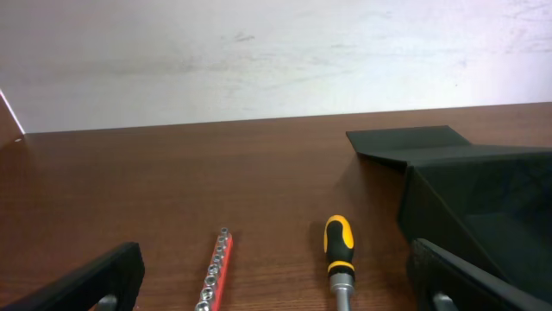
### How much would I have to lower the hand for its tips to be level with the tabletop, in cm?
17.0

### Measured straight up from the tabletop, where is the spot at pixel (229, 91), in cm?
6.6

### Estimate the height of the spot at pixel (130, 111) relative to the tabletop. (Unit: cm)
3.8

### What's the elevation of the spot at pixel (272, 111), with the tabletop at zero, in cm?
1.6

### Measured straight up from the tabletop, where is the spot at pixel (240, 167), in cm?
0.0

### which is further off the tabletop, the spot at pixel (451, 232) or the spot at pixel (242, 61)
spot at pixel (242, 61)

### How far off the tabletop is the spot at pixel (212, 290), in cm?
2.1

